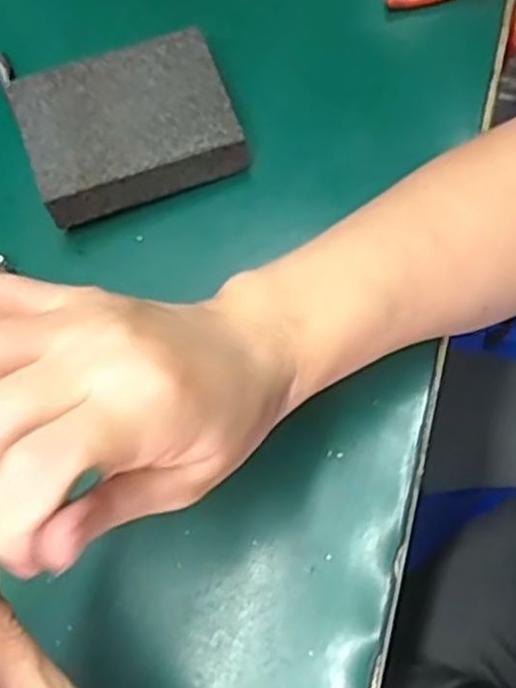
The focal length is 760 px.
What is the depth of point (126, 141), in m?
0.35
